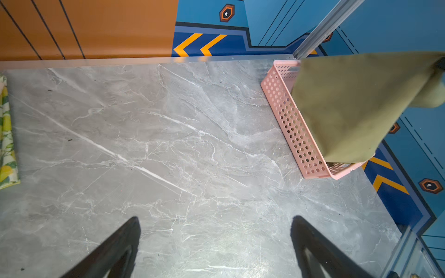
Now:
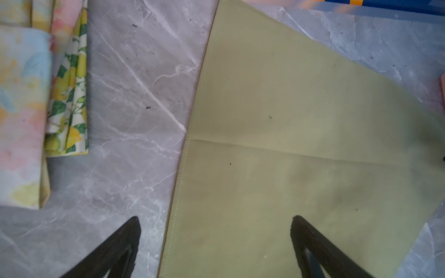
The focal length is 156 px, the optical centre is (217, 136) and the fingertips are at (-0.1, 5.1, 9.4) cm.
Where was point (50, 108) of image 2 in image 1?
out of view
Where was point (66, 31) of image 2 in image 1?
out of view
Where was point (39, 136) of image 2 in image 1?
out of view
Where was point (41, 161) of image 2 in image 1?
out of view
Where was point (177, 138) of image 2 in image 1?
[97, 154]
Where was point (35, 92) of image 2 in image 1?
out of view
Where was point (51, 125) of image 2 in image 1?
out of view
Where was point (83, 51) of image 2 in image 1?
[7, 114]
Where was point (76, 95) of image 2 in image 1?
[5, 143]
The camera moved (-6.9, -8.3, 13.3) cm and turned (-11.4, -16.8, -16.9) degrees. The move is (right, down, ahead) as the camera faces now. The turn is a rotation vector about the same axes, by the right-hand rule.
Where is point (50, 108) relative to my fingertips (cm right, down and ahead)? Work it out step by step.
Match in image 1: out of view, so can't triangulate
Depth ≈ 15.0 cm
Right of the camera ≈ -16.0 cm
Down from the camera ≈ -2.5 cm
From the fingertips = (right, down, depth) - fingertips = (-16.0, -2.5, 15.0) - (-0.1, 5.1, 9.4) = (-15.9, -7.6, 5.6) cm
Would closing now pinch that exact spot? no
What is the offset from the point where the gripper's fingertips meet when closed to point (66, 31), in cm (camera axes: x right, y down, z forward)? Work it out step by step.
Match in image 1: out of view, so can't triangulate
Depth ≈ 16.0 cm
Right of the camera ≈ -15.5 cm
Down from the camera ≈ -10.1 cm
From the fingertips = (right, down, depth) - fingertips = (-15.5, -10.1, 16.0) - (-0.1, 5.1, 9.4) = (-15.4, -15.2, 6.6) cm
Would closing now pinch that exact spot? no
